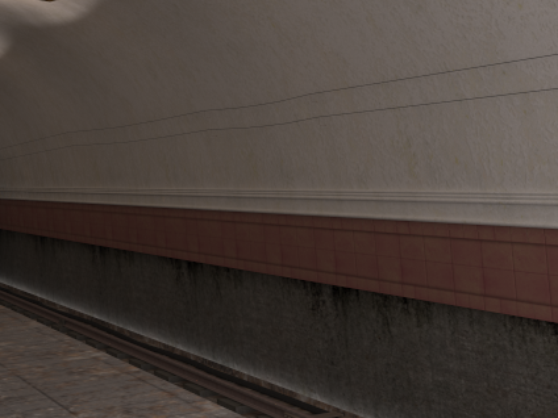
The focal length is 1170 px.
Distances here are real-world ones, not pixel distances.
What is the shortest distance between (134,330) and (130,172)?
99.9 inches

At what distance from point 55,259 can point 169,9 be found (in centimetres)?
1023

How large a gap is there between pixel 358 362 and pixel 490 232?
9.17 feet

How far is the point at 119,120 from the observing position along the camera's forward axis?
16.6 meters

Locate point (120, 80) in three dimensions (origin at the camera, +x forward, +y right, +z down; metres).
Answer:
(15.58, -2.14, -1.73)

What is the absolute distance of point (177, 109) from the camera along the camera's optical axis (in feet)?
47.4

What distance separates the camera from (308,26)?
10541mm

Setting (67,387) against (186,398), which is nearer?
(186,398)

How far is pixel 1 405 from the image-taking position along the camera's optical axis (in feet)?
27.6

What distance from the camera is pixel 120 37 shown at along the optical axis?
46.8ft

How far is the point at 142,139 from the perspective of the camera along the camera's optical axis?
15.9 m

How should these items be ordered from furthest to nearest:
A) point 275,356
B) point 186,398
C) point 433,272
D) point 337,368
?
point 275,356 → point 337,368 → point 433,272 → point 186,398

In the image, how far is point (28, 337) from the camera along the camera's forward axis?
11541 mm

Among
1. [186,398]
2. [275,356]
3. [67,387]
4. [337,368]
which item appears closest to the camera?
[186,398]

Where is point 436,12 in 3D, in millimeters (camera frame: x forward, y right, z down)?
(8861, 1179, -1484)

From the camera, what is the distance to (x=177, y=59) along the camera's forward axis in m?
13.5

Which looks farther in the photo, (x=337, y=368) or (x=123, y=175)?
(x=123, y=175)

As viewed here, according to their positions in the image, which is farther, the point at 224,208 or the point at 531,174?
the point at 224,208

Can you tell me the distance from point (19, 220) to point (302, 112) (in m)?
13.5

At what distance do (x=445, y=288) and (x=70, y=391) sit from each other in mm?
3204

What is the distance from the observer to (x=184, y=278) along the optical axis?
51.3ft

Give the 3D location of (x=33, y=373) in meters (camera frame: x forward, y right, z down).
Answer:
(9.56, -2.01, 1.35)

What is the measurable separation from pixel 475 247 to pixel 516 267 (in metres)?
0.51
